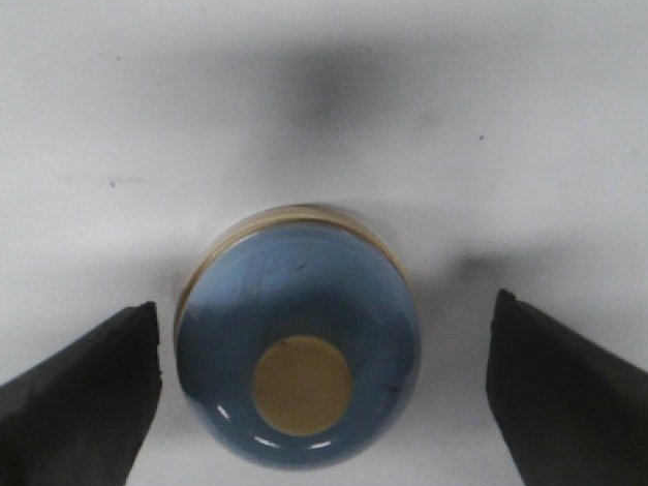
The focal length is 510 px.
Relative to the camera, the point at [403, 435] sits at a depth of 6 inches.
The point at [167, 86] sits 5 inches from the camera.
Measured in 3D, the distance from the point at [498, 17] to the point at [167, 86] is 4 inches.
In camera coordinates, the point at [498, 17] has a depth of 5 inches.
Out of the point at [613, 367] and the point at [137, 207], closest to the camera is the point at [613, 367].
From where the picture was taken, the point at [600, 471] is about 3 inches away.
